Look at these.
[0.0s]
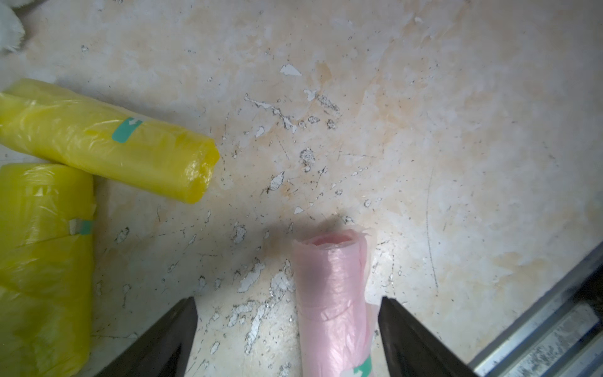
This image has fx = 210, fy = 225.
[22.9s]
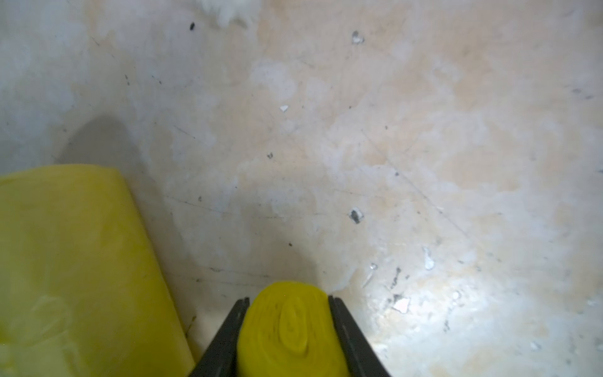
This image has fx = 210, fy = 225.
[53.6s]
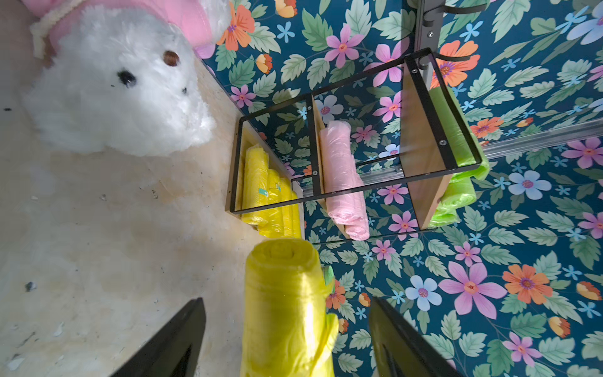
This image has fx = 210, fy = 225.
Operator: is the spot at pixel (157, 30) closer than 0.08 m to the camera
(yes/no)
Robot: no
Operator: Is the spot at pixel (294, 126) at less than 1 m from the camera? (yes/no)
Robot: yes
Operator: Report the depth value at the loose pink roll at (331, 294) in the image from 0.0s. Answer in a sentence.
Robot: The depth is 0.136 m.
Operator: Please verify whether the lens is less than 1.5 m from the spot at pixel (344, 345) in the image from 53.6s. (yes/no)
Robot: yes
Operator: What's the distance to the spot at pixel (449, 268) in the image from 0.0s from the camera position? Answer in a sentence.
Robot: It's about 0.194 m away.
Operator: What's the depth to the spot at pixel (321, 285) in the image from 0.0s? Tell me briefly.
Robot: Looks like 0.138 m.
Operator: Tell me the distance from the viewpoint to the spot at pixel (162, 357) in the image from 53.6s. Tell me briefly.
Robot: Maybe 0.067 m.
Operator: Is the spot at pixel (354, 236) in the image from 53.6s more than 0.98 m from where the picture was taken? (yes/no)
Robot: no
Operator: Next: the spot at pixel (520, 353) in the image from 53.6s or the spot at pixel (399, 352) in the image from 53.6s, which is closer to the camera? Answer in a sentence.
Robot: The spot at pixel (399, 352) in the image from 53.6s is in front.
